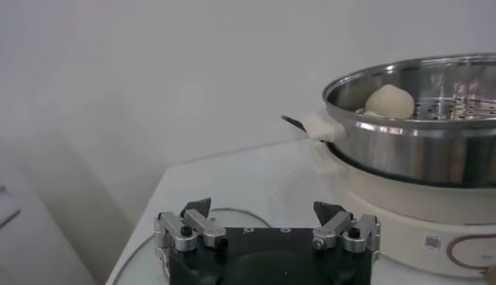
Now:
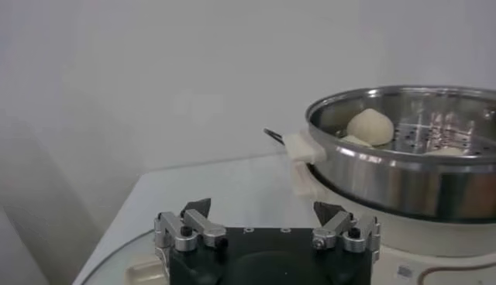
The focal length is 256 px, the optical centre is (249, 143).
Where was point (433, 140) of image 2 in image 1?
[457, 111]
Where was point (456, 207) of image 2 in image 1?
[483, 173]
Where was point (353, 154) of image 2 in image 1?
[373, 128]
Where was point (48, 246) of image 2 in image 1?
[86, 241]
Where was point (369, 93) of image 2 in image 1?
[386, 69]
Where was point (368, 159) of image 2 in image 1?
[389, 131]
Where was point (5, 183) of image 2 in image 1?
[44, 183]
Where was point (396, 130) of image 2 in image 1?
[417, 105]
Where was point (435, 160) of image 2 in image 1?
[459, 125]
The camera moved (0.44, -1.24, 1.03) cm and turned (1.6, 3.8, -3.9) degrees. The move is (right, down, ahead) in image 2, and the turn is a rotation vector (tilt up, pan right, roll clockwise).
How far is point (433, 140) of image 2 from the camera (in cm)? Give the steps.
Same point in image 1: (457, 111)
Lens distortion: small
With the camera's turn undone = (457, 111) rotated by (-1.6, -3.8, 3.9) degrees = (431, 133)
Shift in y = 133 − 140 = -7 px, too small to triangulate
Estimated depth ≈ 41.7 cm
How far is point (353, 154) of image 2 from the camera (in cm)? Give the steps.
Same point in image 1: (373, 128)
Lens distortion: small
With the camera's turn undone = (373, 128) rotated by (-1.6, -3.8, 3.9) degrees = (353, 143)
Shift in y = 143 − 154 = -11 px
Pixels from centre = 143 − 143 = 0 px
Depth = (focal length × move down − pixels from centre × move ahead) / shift = (256 × (-1.24) − 0 × 1.03) / (-11) = (-317.44 − 0) / (-11) = -317.44 / (-11) = 28.9 cm
